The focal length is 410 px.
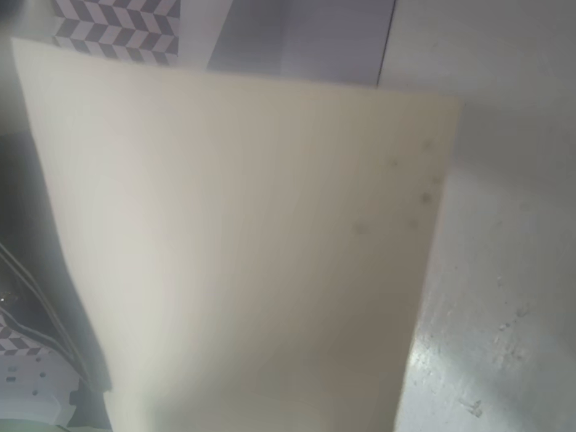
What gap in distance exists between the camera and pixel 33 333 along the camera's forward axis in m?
0.12

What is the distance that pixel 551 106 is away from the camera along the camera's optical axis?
12.2 cm

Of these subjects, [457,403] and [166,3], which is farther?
[166,3]

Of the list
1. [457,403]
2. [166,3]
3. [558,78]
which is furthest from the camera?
[166,3]

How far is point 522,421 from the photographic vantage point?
0.13m

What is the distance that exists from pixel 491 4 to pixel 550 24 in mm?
20

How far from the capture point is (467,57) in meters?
0.14

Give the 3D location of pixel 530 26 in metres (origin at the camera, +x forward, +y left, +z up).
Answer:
(0.127, -0.063, 0.048)

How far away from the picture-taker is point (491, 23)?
5.37 inches

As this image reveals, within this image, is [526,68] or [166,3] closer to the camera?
[526,68]

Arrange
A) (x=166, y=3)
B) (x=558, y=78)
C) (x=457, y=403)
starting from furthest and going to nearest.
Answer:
1. (x=166, y=3)
2. (x=457, y=403)
3. (x=558, y=78)

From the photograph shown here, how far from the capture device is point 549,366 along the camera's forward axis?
0.398ft

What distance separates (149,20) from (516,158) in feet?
1.95

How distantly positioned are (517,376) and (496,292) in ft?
0.07

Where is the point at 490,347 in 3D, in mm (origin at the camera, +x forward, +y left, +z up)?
(135, -57, -36)

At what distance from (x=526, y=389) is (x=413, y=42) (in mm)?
110

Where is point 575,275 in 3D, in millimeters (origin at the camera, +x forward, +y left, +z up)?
(116, -68, -13)

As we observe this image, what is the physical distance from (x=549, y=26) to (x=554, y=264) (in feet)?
0.19

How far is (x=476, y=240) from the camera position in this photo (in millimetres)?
139

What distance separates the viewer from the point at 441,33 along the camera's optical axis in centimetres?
15.1

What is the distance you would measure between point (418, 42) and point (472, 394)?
0.11 m

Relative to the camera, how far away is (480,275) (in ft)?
0.45
